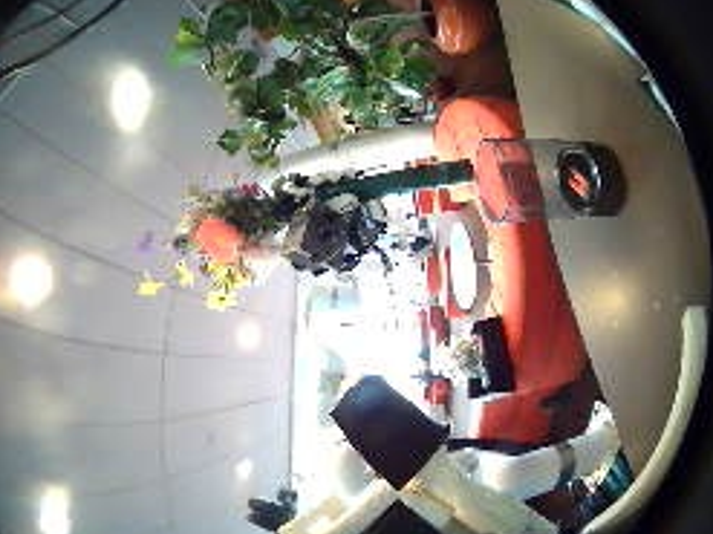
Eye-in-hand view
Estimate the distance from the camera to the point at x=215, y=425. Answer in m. Approximately 1.54 meters.
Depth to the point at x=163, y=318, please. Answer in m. 1.32 meters from the camera.
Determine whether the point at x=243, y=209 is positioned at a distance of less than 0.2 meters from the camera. No.
